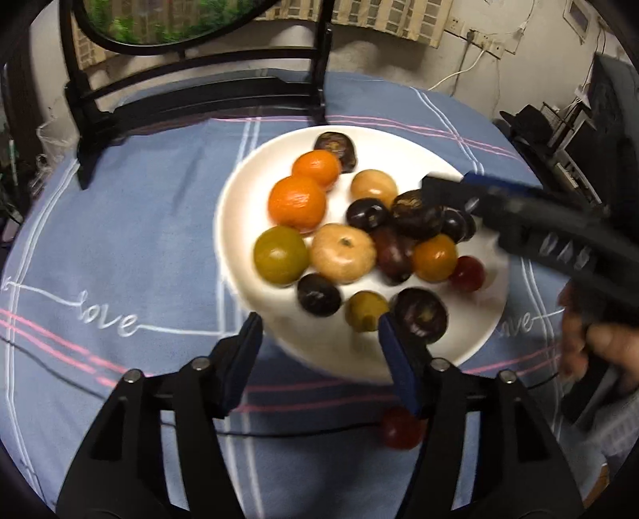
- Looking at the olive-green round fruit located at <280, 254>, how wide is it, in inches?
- ~1.4 in
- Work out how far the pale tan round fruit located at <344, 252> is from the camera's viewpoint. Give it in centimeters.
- ~16.0 cm
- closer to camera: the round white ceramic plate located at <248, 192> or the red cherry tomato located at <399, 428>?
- The red cherry tomato
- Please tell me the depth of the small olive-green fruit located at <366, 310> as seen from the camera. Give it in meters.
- ~0.148 m
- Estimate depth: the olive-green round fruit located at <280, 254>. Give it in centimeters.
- ~15.1 cm
